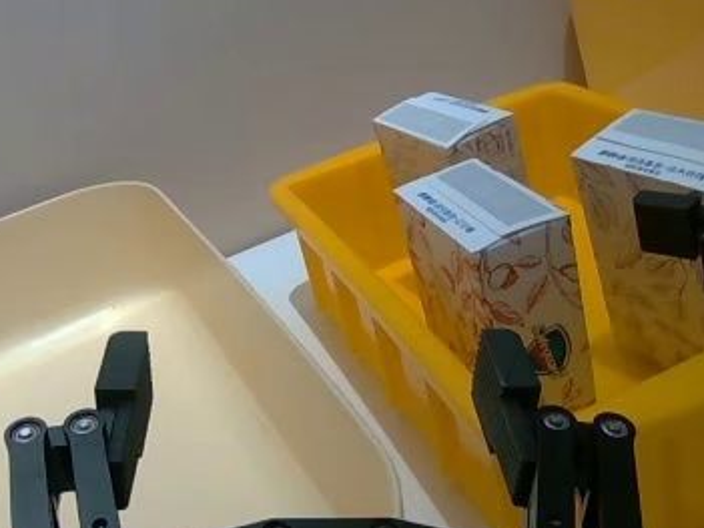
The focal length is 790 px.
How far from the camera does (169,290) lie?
459mm

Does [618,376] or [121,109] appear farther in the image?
[121,109]

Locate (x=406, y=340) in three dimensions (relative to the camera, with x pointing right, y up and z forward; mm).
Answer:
(18, -26, 275)

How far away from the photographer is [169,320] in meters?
0.44

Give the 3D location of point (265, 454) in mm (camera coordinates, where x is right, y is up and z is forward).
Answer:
(-37, -79, 335)

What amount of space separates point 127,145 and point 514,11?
0.28 meters

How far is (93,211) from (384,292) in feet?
0.71

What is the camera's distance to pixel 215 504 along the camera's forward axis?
1.051 ft

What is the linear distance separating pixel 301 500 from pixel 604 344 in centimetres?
14.7

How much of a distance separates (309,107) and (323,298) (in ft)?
0.49

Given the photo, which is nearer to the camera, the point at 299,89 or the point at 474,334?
the point at 474,334

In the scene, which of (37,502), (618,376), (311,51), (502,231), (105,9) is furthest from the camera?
(311,51)

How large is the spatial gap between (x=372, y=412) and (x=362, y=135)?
0.23 metres

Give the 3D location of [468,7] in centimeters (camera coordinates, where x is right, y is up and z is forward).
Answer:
(7.7, 17.1, 52.2)

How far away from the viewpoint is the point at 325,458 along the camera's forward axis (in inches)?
11.32

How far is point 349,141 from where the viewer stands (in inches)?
20.48

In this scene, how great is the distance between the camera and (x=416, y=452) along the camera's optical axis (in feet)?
1.06

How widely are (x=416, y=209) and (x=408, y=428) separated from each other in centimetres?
10.1

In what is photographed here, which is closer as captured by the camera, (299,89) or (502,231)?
(502,231)

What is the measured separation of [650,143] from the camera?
282 millimetres

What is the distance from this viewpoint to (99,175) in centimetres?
45.6

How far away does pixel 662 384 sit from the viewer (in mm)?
227

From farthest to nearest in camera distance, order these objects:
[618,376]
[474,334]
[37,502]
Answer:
1. [618,376]
2. [474,334]
3. [37,502]
